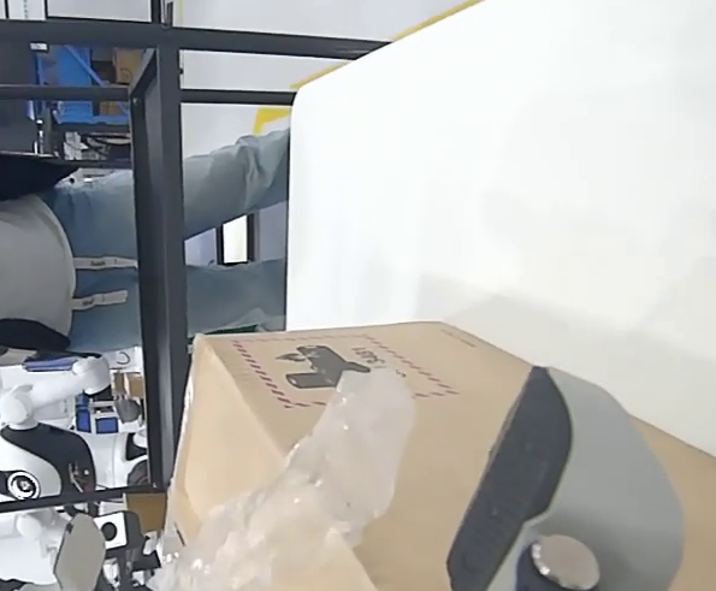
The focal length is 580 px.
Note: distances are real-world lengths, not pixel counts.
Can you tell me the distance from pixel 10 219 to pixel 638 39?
953 millimetres

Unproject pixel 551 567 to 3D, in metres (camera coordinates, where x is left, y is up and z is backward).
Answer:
(-0.024, -0.035, -0.074)

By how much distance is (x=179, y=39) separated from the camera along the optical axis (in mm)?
622

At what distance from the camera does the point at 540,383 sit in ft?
0.34

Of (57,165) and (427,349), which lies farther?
(57,165)

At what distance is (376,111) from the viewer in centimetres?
45.8

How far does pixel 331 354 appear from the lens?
0.29 metres

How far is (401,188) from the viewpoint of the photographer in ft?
1.41

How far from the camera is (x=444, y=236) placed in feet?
1.28

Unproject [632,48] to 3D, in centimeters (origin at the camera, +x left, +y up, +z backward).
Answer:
(-10.9, 9.7, -26.1)

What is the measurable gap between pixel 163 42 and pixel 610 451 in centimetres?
65.3

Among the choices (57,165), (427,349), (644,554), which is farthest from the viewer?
(57,165)

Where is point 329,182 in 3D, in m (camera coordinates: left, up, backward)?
(0.029, 0.094, -0.537)

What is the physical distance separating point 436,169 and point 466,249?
61 mm

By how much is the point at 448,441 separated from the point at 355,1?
64.33 inches

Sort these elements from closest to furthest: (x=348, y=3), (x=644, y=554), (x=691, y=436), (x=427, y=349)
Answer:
(x=644, y=554) → (x=691, y=436) → (x=427, y=349) → (x=348, y=3)

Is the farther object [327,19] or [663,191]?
[327,19]

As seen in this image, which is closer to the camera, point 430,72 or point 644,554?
point 644,554

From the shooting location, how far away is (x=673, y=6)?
24.3cm

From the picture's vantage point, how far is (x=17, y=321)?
3.083 feet

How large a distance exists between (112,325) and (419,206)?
81.8cm

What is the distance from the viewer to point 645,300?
0.26 m

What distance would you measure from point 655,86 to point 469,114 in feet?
0.40
